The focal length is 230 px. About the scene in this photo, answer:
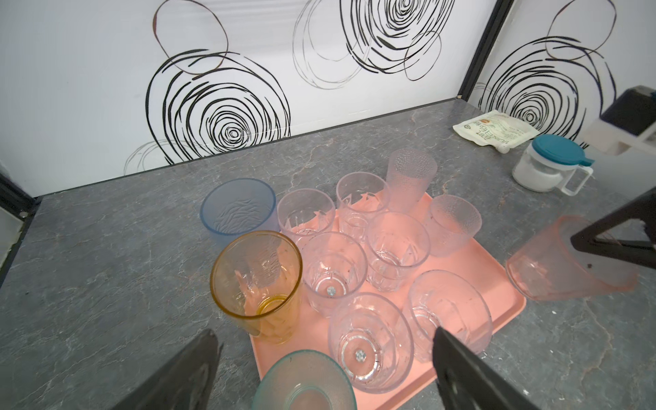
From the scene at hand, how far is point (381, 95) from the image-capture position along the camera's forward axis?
0.68 metres

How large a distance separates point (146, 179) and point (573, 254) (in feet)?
2.31

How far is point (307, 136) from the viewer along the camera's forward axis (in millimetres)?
607

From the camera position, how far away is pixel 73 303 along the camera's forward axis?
331 mm

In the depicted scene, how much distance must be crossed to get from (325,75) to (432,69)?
0.35 m

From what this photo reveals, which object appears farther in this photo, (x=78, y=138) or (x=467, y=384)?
(x=78, y=138)

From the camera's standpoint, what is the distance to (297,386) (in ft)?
0.61

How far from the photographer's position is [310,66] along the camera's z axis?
0.56 m

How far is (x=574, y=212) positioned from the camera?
0.46 meters

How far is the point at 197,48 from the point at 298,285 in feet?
1.62

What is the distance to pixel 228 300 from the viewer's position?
21.9 centimetres

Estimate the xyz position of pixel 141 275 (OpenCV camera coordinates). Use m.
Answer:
(-0.289, 0.099, 0.359)

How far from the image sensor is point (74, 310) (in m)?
0.33

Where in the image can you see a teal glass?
[304, 381]

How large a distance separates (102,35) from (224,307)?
0.50 metres

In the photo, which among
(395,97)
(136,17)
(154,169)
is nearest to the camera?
(136,17)

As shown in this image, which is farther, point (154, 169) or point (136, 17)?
point (154, 169)

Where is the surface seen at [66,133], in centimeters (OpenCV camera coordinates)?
(-51.2, -13.9, 45.2)
